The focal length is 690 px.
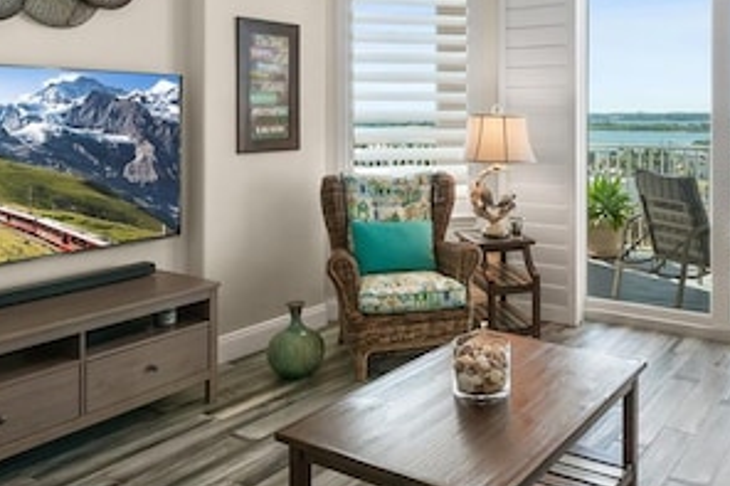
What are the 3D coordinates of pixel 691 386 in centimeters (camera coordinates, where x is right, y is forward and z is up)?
(159, 324, -70)

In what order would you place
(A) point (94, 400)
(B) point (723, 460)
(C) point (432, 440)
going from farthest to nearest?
(A) point (94, 400)
(B) point (723, 460)
(C) point (432, 440)

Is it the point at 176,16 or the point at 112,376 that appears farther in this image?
the point at 176,16

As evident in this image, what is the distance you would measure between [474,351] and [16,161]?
210 cm

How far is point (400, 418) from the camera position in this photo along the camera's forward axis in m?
2.14

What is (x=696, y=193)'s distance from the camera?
12.3ft

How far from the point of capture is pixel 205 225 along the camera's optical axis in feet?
12.6

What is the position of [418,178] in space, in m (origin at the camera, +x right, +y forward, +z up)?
(0.33, 4.04, 0.38)

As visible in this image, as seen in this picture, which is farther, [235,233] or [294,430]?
[235,233]

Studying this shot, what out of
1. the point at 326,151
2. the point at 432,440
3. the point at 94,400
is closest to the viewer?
the point at 432,440

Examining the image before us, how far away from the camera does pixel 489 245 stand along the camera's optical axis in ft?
13.0

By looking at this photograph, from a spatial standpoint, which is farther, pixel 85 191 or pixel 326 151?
pixel 326 151

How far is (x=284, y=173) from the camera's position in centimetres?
419

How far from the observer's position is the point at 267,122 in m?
4.02

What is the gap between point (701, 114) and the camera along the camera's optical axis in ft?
12.1

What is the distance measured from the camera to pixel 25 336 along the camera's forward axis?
9.30ft

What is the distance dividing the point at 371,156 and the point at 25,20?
1.96 metres

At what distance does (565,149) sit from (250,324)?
6.90 ft

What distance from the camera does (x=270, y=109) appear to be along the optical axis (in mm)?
4022

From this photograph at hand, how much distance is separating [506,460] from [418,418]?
36 centimetres

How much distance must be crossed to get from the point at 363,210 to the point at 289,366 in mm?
895

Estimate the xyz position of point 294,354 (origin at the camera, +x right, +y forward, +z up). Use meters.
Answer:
(-0.30, 3.61, -0.51)

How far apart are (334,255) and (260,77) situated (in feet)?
3.67
